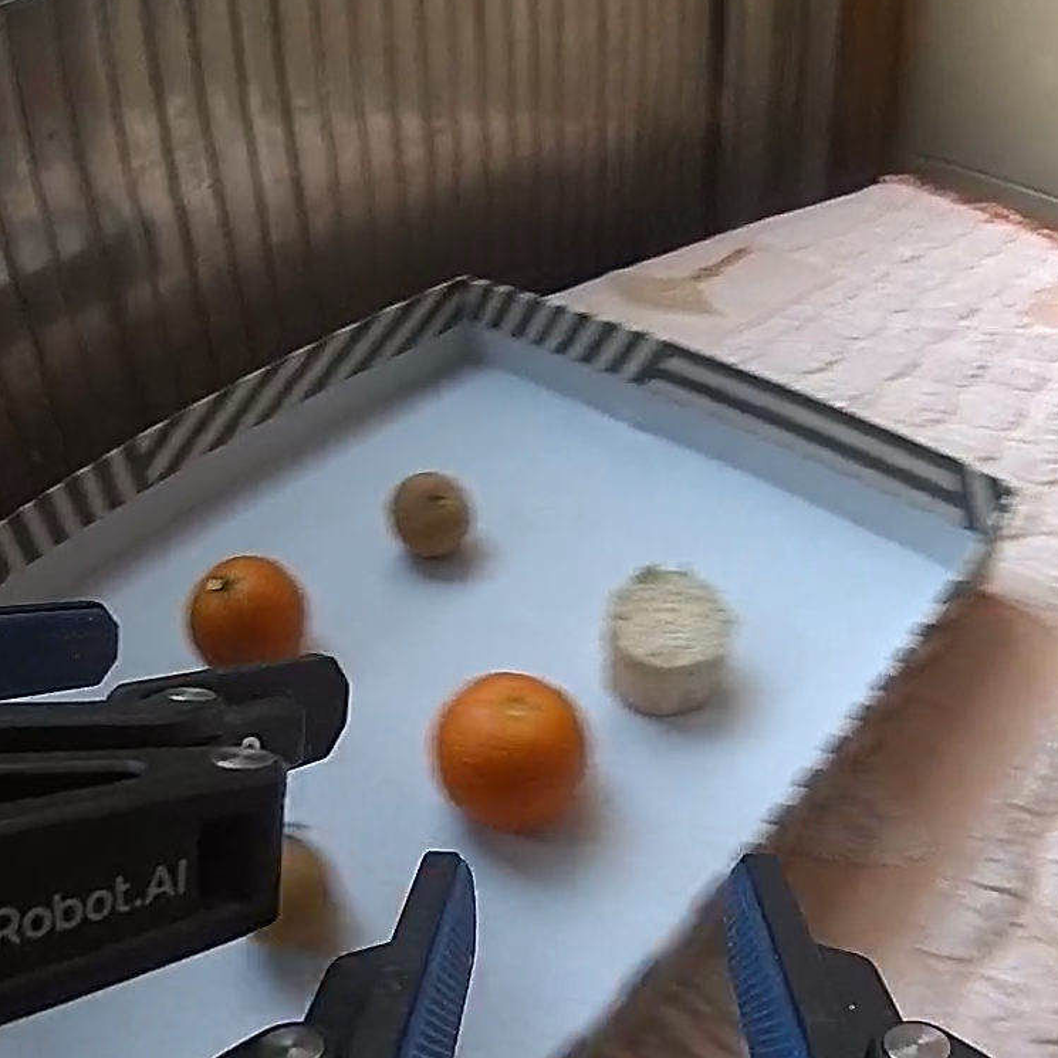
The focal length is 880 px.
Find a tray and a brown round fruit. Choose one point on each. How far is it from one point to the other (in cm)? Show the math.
Tray: at (605, 448), depth ≈ 29.4 cm
Brown round fruit: at (432, 519), depth ≈ 24.1 cm
Difference in the image plane ≈ 6.0 cm
Depth difference = 29.4 − 24.1 = 5.3 cm
Distance = √(difference in the image plane² + depth difference²) = √(6.0² + 5.3²) = 8.0 cm
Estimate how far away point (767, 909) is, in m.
0.104
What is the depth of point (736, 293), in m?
0.398
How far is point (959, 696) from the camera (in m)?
0.217
